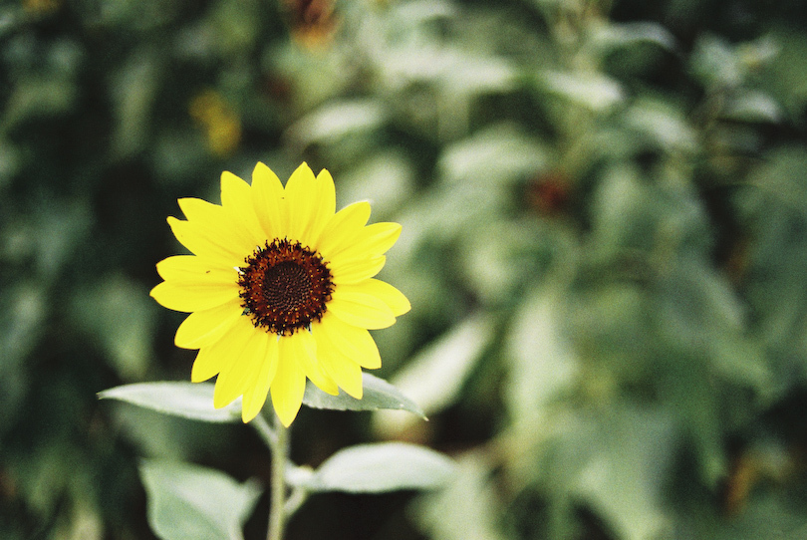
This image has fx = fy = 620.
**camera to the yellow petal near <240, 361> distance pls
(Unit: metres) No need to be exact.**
0.21

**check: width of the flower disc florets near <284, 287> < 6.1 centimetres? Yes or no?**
yes

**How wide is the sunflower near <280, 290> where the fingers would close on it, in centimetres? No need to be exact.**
9

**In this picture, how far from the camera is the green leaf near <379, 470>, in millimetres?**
223

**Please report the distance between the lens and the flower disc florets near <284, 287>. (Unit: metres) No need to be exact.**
0.22

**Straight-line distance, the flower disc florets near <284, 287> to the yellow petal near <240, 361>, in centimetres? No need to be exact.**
3

